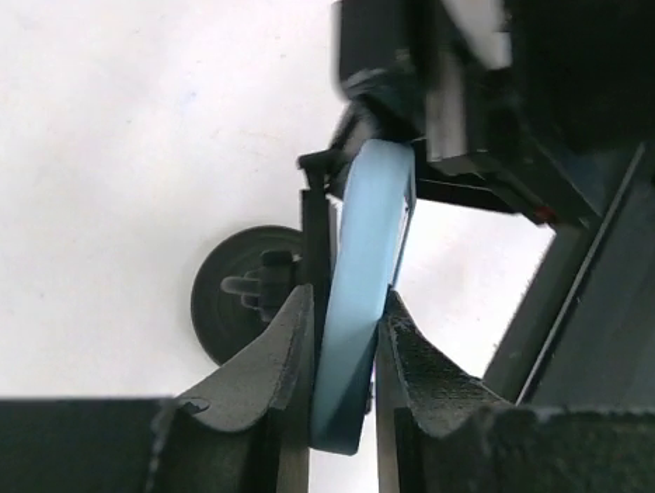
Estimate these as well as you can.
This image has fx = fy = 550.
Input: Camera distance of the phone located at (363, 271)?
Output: ~13.0 centimeters.
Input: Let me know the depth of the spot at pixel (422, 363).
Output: ~9.3 centimeters.
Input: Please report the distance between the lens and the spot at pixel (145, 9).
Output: ~40.6 centimeters.
